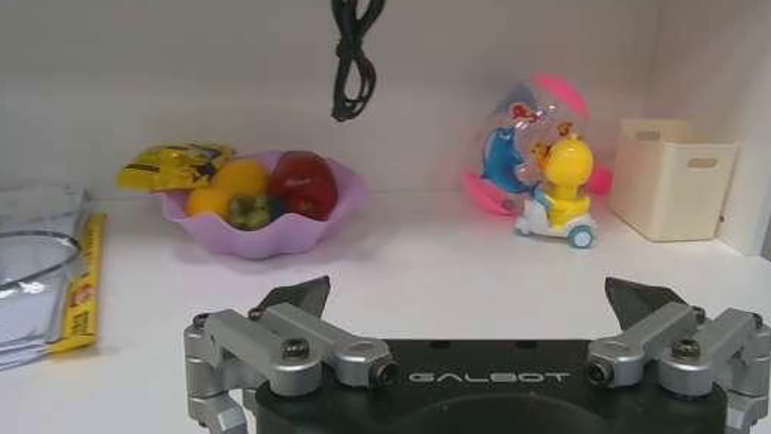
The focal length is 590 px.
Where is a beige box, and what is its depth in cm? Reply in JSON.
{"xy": [686, 181], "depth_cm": 65.4}
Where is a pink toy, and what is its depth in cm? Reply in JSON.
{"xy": [562, 93], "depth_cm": 68.4}
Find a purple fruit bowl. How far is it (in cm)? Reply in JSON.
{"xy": [261, 196], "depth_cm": 56.0}
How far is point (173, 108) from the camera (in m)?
0.669
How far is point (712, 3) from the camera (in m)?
0.705
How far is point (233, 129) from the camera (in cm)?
69.5
